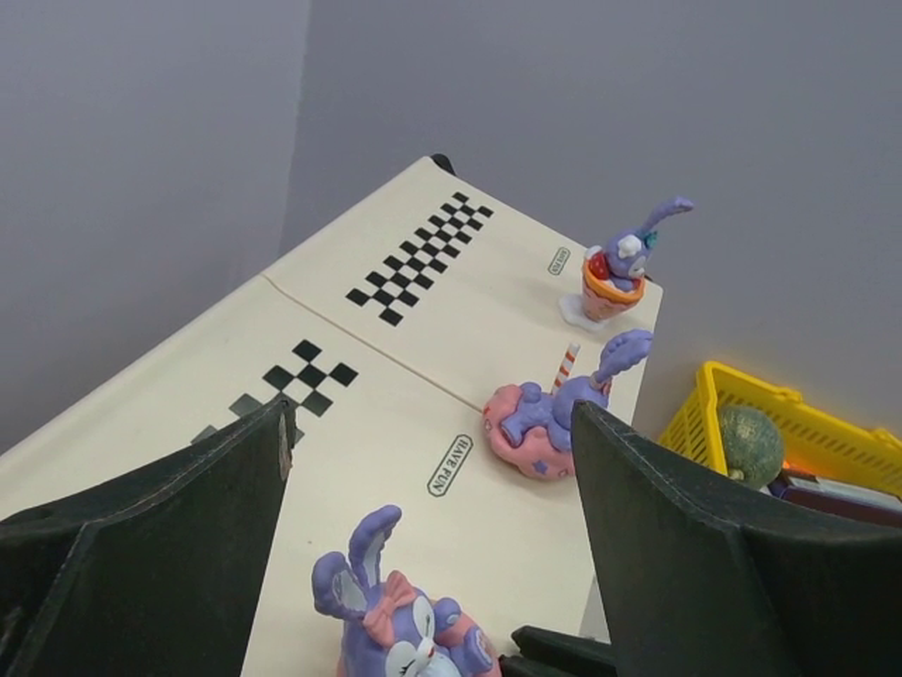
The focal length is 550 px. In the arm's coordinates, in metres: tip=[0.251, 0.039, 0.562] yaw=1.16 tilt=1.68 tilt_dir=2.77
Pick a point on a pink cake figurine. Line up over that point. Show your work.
Pink cake figurine: pixel (524, 419)
Spot straight below the gripper: (343, 589)
Gap right in the picture ≈ 0.076 m
Gap up in the picture ≈ 0.086 m
Picture right, in the arm's axes = (cos(yaw), sin(yaw)) = (cos(1.16), sin(1.16)) = (0.399, 0.917)
Picture up, in the arm's axes = (-sin(yaw), cos(yaw)) = (-0.917, 0.399)
Move = gap right × picture right + gap up × picture up = 0.076 × (0.399, 0.917) + 0.086 × (-0.917, 0.399) = (-0.049, 0.104) m
New position = tip + move = (0.251, 0.039) + (-0.049, 0.104) = (0.202, 0.143) m
Length of the move = √((-0.049)² + 0.104²) = 0.115 m
Lined up before the move (within 0.02 m)? 0.115 ≥ 0.02, so no
